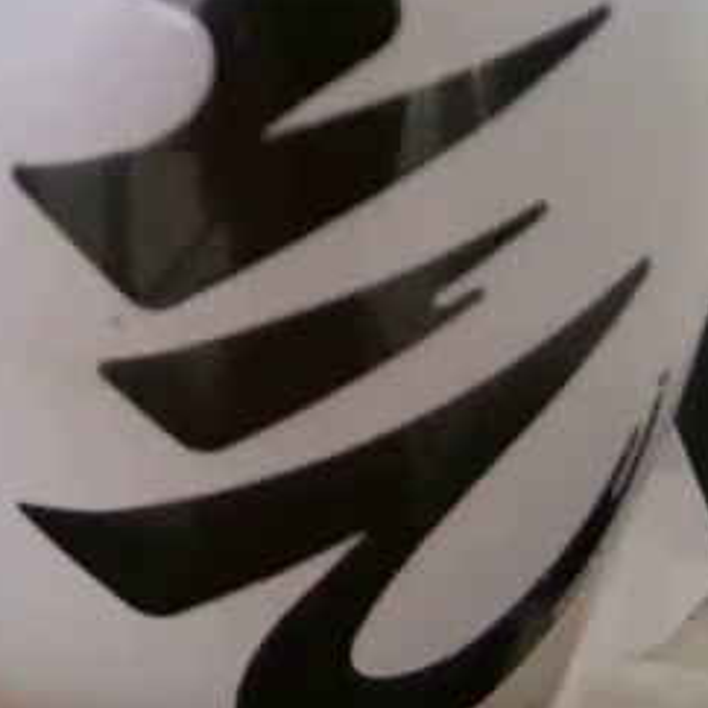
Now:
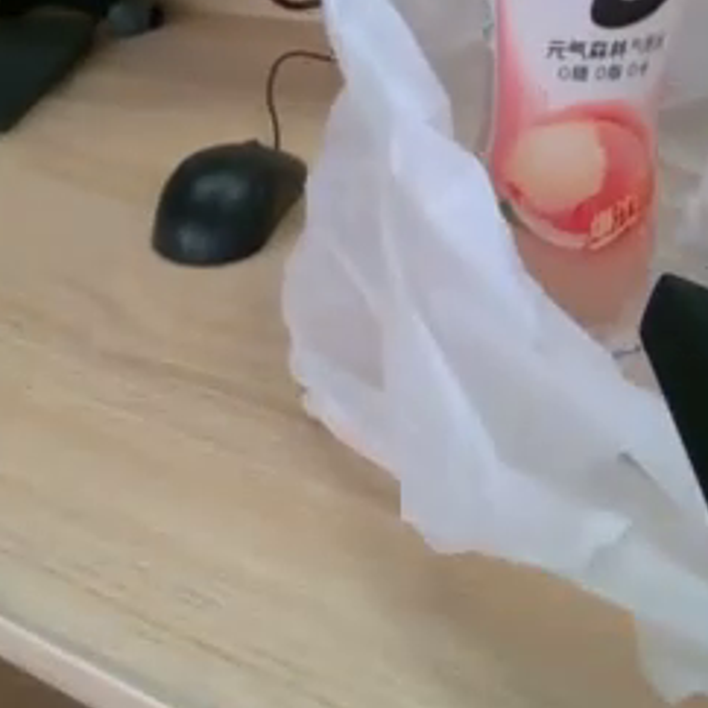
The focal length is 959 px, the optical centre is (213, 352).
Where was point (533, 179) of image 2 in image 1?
out of view
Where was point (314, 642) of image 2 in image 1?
out of view
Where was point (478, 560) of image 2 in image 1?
out of view
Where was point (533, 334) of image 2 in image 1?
out of view
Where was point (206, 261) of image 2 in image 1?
out of view
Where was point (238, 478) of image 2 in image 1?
out of view
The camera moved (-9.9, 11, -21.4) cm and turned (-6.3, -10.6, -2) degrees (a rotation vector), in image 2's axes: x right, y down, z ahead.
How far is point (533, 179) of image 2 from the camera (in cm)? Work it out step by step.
Match in image 1: out of view, so can't triangulate
Depth by eye: about 31.6 cm
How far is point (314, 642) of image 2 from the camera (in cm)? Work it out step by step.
Match in image 1: out of view, so can't triangulate
Depth by eye: about 24.5 cm
